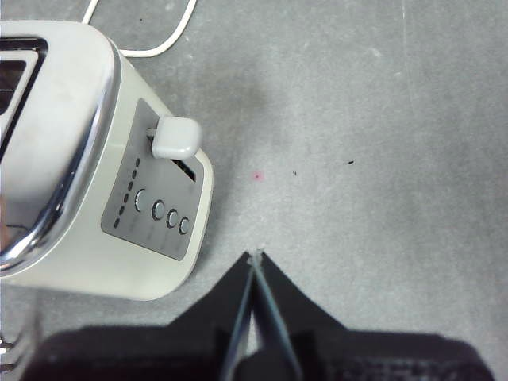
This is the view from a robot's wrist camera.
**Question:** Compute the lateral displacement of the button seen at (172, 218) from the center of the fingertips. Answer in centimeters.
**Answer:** left by 6.4

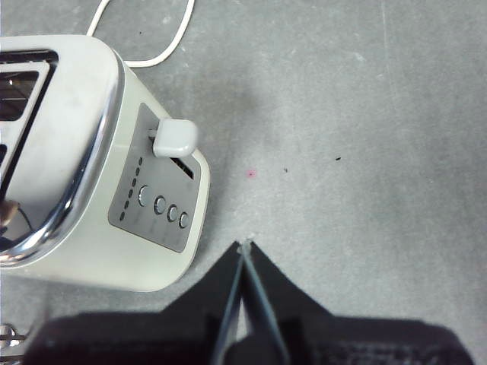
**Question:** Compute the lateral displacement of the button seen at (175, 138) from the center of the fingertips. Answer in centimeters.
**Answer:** left by 5.0

